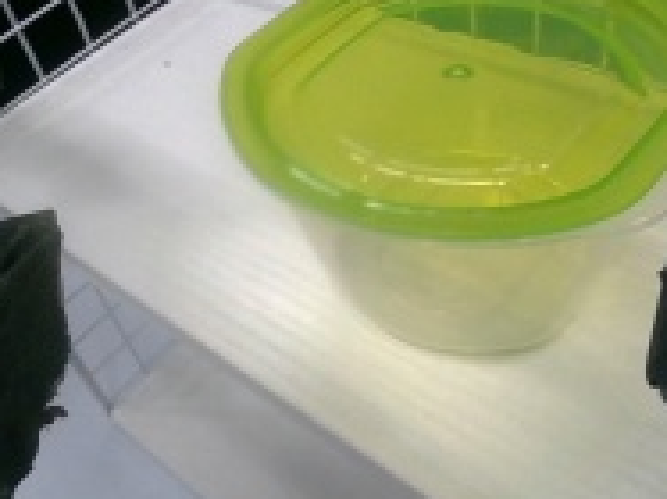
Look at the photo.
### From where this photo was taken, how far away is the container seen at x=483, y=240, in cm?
13.6 cm

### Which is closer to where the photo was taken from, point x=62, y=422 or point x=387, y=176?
point x=387, y=176

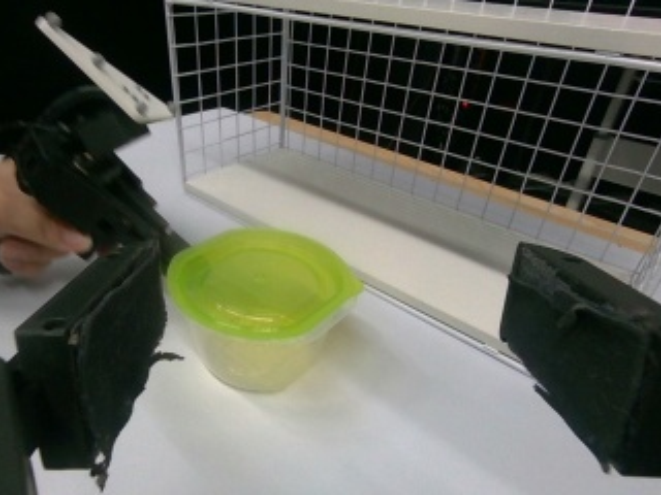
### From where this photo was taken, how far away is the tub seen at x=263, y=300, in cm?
25.3 cm

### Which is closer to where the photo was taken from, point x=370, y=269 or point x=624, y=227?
point x=370, y=269

